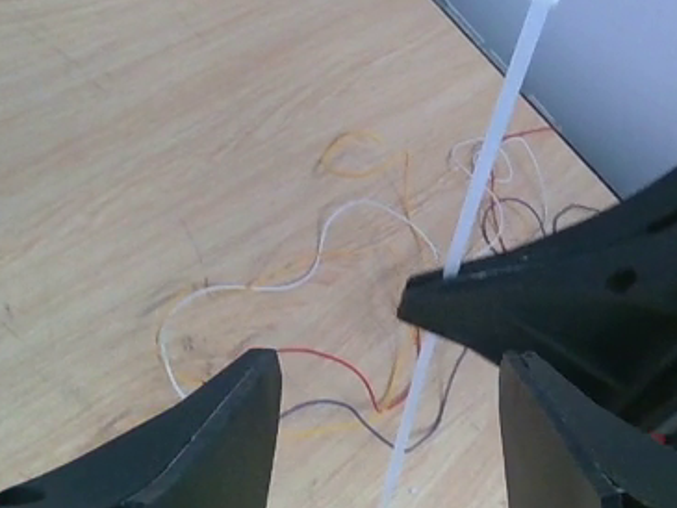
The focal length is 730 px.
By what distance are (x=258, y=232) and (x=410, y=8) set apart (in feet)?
1.082

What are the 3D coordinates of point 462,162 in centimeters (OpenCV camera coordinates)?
(11.0, -8.1, 64.1)

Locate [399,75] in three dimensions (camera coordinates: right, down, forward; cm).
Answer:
(5.6, -16.1, 66.3)

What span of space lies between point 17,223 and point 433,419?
29.4 cm

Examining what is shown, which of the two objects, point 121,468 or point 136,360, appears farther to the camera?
point 136,360

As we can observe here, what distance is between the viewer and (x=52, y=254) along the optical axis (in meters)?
0.445

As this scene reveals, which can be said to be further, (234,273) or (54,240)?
(234,273)

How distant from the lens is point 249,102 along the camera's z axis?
57.0cm

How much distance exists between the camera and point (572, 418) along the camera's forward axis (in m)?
0.099

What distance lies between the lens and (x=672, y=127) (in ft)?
2.354

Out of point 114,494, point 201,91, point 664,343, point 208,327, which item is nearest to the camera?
point 114,494

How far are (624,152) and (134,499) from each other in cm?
77.5

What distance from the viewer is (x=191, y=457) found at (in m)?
0.088

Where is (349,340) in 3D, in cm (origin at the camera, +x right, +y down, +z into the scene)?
(0.8, 6.0, 50.1)

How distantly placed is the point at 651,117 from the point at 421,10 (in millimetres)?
257

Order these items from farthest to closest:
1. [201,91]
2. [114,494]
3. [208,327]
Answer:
[201,91]
[208,327]
[114,494]

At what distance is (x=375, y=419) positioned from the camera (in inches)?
18.86

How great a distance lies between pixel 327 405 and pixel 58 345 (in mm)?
166

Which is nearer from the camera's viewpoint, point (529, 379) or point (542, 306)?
point (529, 379)

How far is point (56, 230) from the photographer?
1.488 feet

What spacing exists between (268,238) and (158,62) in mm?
160

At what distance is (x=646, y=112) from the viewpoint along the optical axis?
726 mm

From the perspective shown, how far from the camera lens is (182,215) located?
0.496 meters
